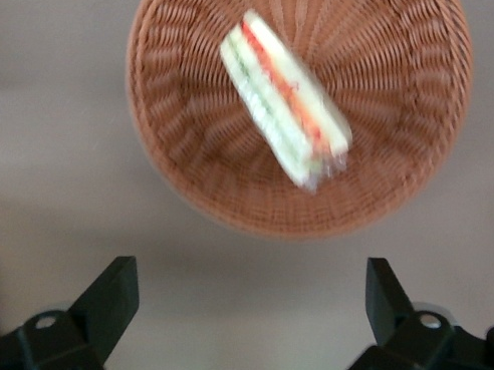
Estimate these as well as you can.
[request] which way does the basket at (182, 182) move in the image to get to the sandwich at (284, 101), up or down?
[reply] up
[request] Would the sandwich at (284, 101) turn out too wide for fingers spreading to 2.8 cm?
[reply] yes
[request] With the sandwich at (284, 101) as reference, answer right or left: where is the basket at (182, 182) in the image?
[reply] left
